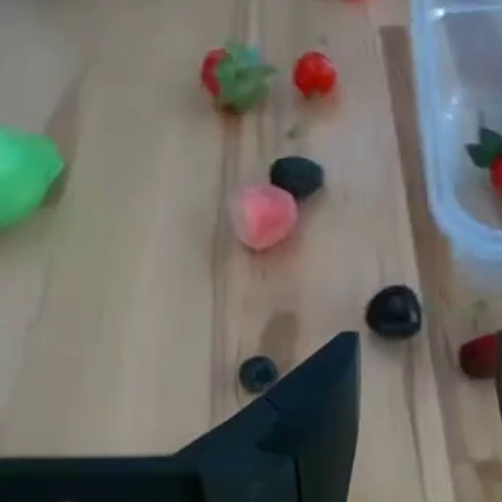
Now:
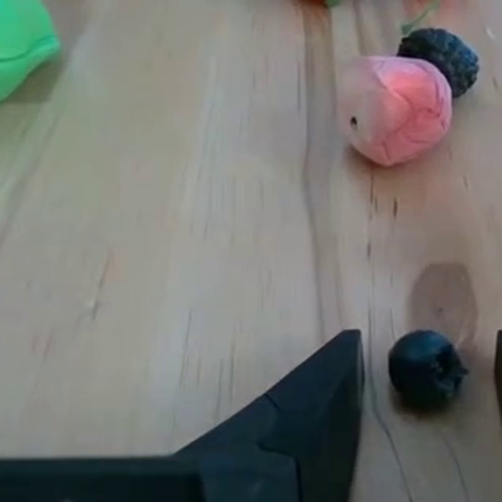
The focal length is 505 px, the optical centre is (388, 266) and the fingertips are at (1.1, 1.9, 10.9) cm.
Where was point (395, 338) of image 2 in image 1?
[244, 360]
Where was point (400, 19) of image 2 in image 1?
[288, 124]
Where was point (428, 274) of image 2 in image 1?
[274, 318]
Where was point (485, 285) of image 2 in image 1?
[305, 324]
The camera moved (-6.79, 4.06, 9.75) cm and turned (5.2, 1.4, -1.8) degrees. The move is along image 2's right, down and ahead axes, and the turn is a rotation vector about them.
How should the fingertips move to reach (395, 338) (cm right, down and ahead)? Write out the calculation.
Same point in image 1: (244, 360)
Lens distortion: small
Corrected for the turn = (244, 360) rotated by (-5.2, -1.4, 1.8) degrees = (224, 404)
Disparity in x = 224 - 395 = -171 px
Pixels from centre = 224 - 388 = -164 px
Depth = (focal length · move right - pixels from centre · move ahead) / disparity = (505 · (-6.79) - (-164) · 9.75) / (-171) = (-3428.95 - (-1599)) / (-171) = -1829.95 / (-171) = 10.7 cm
Right of the camera = (x - centre x) · depth / focal length = (395 - 388) · 10.7 / 505 = 0.1 cm
Down from the camera = (y - centre y) · depth / focal length = (338 - 266) · 10.7 / 505 = 1.5 cm
From the fingertips = (right, down, depth) - fingertips = (0.1, 1.5, 10.7) - (1.1, 1.9, 10.9) = (-1.0, -0.4, -0.2) cm
If I closed now, would that point be between the fingertips? yes
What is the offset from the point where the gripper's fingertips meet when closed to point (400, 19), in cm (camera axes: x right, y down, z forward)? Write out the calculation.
Same point in image 1: (288, 124)
Lens distortion: small
Corrected for the turn = (288, 124) rotated by (-5.2, -1.4, 1.8) degrees = (281, 169)
Disparity in y = 169 - 19 = 150 px
Pixels from centre = 169 - 266 = -97 px
Depth = (focal length · move down - pixels from centre · move ahead) / disparity = (505 · 4.06 - (-97) · 9.75) / 150 = (2050.3 - (-945.75)) / 150 = 2996.05 / 150 = 20.0 cm
Right of the camera = (x - centre x) · depth / focal length = (400 - 388) · 20.0 / 505 = 0.5 cm
Down from the camera = (y - centre y) · depth / focal length = (19 - 266) · 20.0 / 505 = -9.8 cm
From the fingertips = (right, down, depth) - fingertips = (0.5, -9.8, 20.0) - (1.1, 1.9, 10.9) = (-0.6, -11.7, 9.1) cm
If I closed now, would that point be between the fingertips? no
